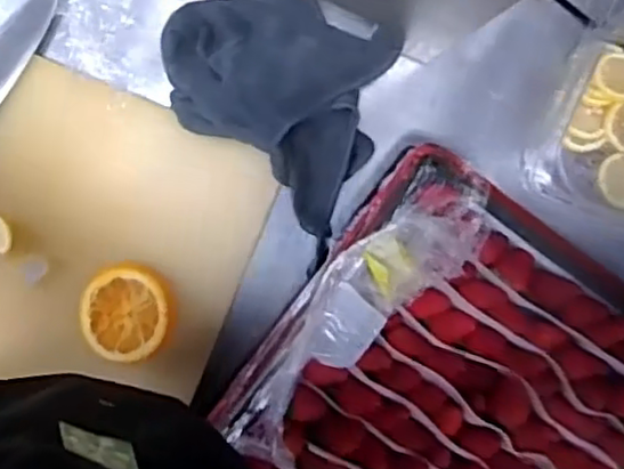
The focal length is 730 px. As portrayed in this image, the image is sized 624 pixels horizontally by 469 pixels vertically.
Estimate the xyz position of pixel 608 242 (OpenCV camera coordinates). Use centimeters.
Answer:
(21.9, 0.2, 60.1)

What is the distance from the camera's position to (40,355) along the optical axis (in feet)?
1.892

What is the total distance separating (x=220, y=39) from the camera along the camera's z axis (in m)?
0.572

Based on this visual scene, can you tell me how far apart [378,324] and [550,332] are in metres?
0.133

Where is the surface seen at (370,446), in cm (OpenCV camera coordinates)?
(4.0, 16.1, 60.5)

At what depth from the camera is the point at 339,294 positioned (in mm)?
550

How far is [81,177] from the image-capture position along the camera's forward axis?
22.82 inches

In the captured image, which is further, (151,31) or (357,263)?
(151,31)

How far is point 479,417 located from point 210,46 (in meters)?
0.349

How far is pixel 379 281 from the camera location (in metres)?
0.540

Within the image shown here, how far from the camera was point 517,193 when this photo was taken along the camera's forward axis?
621mm

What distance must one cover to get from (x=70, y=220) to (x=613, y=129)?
1.441 ft

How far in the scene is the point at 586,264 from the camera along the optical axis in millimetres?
588

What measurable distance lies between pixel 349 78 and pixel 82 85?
0.717ft

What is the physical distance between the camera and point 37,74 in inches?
22.35

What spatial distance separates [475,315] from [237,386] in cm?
18.6

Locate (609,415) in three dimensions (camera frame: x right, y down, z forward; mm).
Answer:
(208, 126, 586)

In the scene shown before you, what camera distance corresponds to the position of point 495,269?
0.583 m

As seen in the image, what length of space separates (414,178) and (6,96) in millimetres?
334
